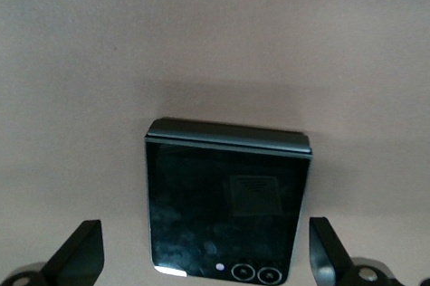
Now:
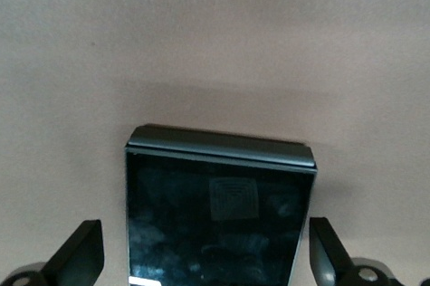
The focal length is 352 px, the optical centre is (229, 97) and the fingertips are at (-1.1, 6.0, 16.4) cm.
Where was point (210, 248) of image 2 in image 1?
[221, 226]
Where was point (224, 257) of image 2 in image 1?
[234, 234]
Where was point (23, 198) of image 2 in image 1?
[58, 184]
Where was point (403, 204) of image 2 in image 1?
[395, 187]
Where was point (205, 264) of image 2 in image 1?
[218, 241]
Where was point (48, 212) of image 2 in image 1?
[79, 196]
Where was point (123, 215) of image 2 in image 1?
[145, 198]
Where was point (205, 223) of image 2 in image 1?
[216, 204]
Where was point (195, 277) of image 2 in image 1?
[208, 252]
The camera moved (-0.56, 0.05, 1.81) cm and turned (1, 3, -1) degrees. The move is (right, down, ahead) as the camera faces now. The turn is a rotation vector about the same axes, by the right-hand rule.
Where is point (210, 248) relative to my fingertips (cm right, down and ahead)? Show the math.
Match in image 1: (221, 226)
Lens distortion: small
With the camera's turn undone = (221, 226) rotated by (-1, -3, 1) degrees = (200, 233)
Shift in y = 233 - 248 = -15 px
Pixels from centre = 233 - 97 = 136 px
Depth = (focal length * move down - pixels from centre * move ahead) / shift = (352 * 0.05 - 136 * 1.81) / (-15) = (17.6 - 246.16) / (-15) = -228.56 / (-15) = 15.2 cm
Right of the camera = (x - centre x) * depth / focal length = (210 - 229) * 15.2 / 352 = -0.8 cm
Down from the camera = (y - centre y) * depth / focal length = (248 - 97) * 15.2 / 352 = 6.5 cm
Offset = (right, down, depth) - fingertips = (-0.8, 6.5, 15.2) - (-1.1, 6.0, 16.4) = (0.3, 0.5, -1.2) cm
Between the fingers? yes
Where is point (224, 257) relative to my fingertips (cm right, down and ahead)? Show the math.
Match in image 1: (234, 234)
Lens distortion: small
With the camera's turn undone = (234, 234) rotated by (-1, -3, 1) degrees = (213, 241)
Shift in y = 241 - 257 = -16 px
Pixels from centre = 241 - 97 = 144 px
Depth = (focal length * move down - pixels from centre * move ahead) / shift = (352 * 0.05 - 144 * 1.81) / (-16) = (17.6 - 260.64) / (-16) = -243.04 / (-16) = 15.2 cm
Right of the camera = (x - centre x) * depth / focal length = (224 - 229) * 15.2 / 352 = -0.2 cm
Down from the camera = (y - centre y) * depth / focal length = (257 - 97) * 15.2 / 352 = 6.9 cm
Offset = (right, down, depth) - fingertips = (-0.2, 6.9, 15.2) - (-1.1, 6.0, 16.4) = (0.9, 0.9, -1.2) cm
Between the fingers? yes
